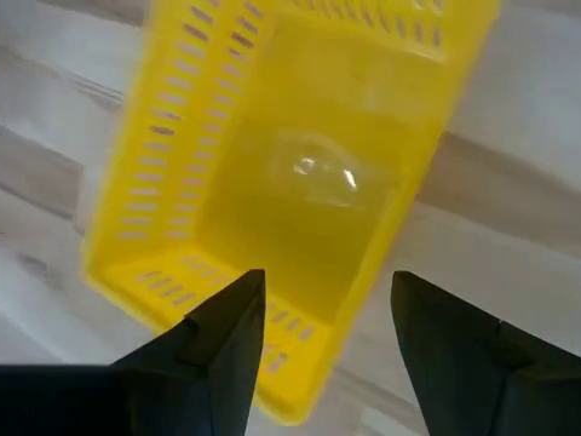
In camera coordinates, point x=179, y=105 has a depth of 0.18 meters.
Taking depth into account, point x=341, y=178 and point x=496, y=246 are 0.07 meters apart.
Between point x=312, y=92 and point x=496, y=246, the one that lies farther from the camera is point x=312, y=92.
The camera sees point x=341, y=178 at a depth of 0.18 meters.
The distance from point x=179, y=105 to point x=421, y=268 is 0.13 meters.
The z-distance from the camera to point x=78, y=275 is 0.27 meters.
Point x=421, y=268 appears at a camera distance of 0.17 meters.
